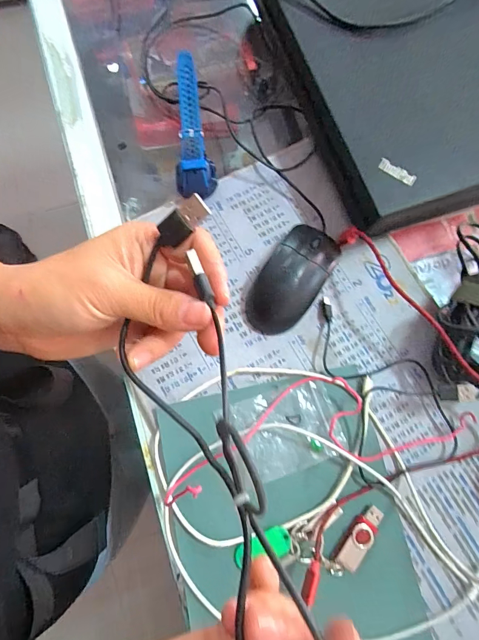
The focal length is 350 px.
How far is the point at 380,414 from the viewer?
0.318 metres

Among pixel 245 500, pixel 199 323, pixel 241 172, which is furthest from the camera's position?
pixel 241 172

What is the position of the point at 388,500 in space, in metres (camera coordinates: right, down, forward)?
(0.128, 0.155, 0.299)

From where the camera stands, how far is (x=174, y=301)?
16.6 centimetres

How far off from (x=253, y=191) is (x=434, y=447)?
29.9cm

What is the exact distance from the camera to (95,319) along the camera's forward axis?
0.164 metres

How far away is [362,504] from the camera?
29.6cm

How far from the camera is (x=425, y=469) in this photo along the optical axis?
30.8cm

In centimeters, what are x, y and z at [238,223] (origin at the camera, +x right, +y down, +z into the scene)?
(-0.1, -9.8, 35.7)

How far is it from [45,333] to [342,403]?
0.249 metres

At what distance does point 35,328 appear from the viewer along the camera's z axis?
165 millimetres

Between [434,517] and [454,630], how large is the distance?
0.082 meters

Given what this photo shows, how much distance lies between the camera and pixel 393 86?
0.386 metres

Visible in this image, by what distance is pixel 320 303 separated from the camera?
1.109 feet

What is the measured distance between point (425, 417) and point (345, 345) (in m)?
0.095

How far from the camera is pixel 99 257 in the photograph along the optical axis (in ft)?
0.561

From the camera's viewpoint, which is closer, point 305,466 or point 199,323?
point 199,323

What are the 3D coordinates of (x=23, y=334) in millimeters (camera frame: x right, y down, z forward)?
(-106, 7, 170)

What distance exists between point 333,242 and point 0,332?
28.0 centimetres

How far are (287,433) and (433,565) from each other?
0.160 meters

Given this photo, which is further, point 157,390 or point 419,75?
point 419,75

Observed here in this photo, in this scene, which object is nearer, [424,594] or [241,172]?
[424,594]

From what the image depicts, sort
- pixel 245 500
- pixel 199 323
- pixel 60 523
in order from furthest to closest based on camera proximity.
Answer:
1. pixel 60 523
2. pixel 199 323
3. pixel 245 500
